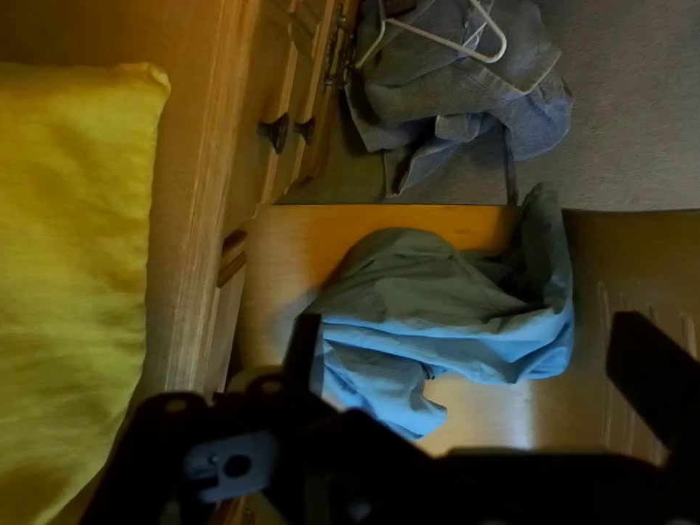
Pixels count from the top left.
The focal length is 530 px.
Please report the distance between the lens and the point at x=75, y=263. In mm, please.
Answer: It's about 240 millimetres away.
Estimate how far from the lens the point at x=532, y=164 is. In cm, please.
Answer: Roughly 100.4 centimetres from the viewpoint.
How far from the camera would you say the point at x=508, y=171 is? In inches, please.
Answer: It's 31.1 inches away.
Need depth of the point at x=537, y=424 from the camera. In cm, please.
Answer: Estimated at 67.4 centimetres.
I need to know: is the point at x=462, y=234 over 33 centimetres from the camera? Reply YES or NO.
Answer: YES
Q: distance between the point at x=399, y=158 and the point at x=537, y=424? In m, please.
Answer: 0.523 metres or so.
